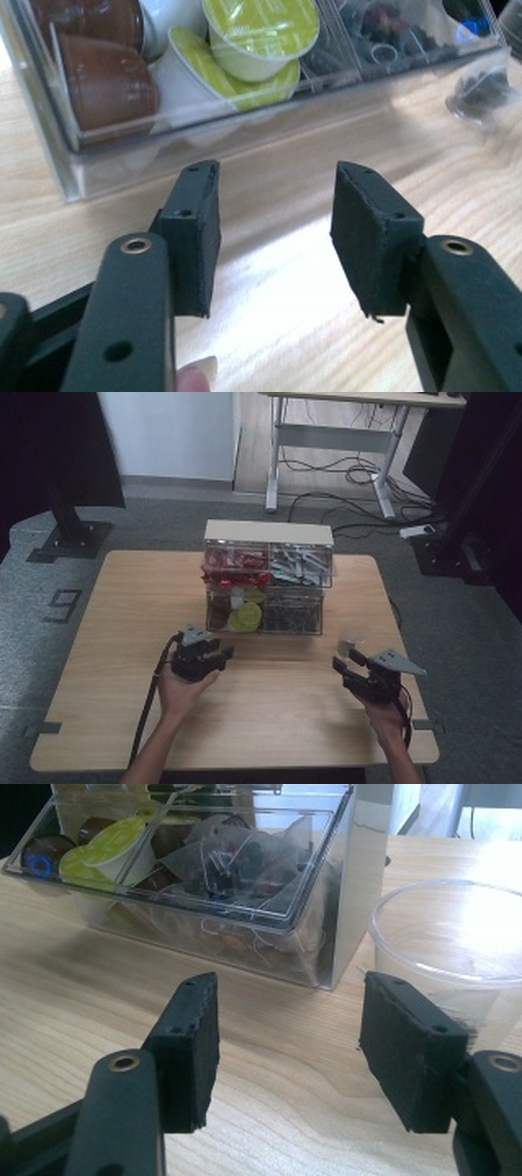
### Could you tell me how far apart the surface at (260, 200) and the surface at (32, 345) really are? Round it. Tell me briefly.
That's roughly 6 inches.

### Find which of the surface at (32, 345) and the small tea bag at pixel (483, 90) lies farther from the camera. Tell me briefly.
The small tea bag at pixel (483, 90), it's more distant.

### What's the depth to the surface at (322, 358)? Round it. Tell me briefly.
6 inches or so.

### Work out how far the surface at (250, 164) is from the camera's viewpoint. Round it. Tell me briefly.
9 inches.

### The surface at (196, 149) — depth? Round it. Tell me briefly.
That's 8 inches.

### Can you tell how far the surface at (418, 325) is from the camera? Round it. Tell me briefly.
The surface at (418, 325) sits about 3 inches away.

